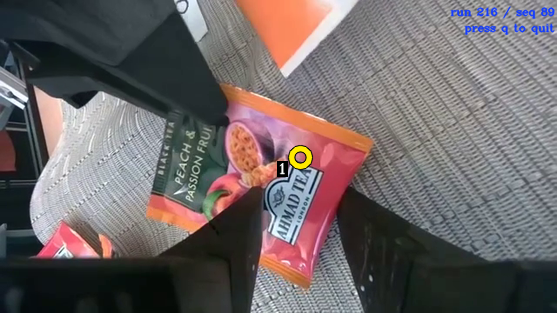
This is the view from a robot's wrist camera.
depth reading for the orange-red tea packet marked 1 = 102mm
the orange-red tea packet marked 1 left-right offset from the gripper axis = left 2mm
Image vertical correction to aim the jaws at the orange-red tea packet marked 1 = up
